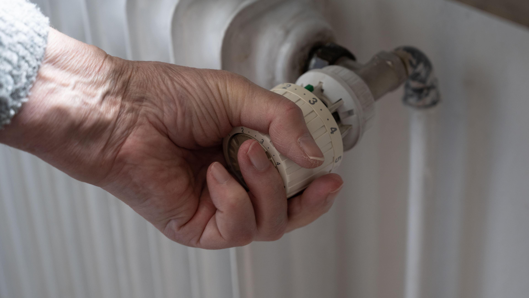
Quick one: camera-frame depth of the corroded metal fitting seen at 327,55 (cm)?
Around 38.0 cm

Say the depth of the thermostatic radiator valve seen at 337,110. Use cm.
Around 33.9 cm

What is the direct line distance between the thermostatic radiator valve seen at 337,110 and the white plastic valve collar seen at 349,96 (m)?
Around 0.012 m

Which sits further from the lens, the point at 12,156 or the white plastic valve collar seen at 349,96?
The point at 12,156

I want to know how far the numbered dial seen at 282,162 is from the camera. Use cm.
Around 31.4 cm

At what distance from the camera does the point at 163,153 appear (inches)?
Around 14.1 in

